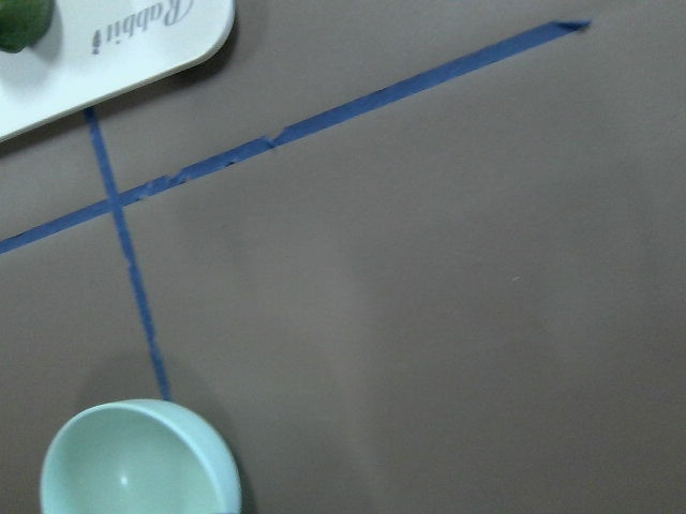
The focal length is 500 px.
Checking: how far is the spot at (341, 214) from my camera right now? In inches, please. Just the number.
12.4
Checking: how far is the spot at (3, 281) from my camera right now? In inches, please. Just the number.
15.6
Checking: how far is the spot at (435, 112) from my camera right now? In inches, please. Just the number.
11.6
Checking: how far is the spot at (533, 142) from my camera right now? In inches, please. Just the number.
11.1
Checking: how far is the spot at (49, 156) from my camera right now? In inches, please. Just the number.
14.8
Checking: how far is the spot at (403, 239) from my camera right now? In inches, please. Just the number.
12.0
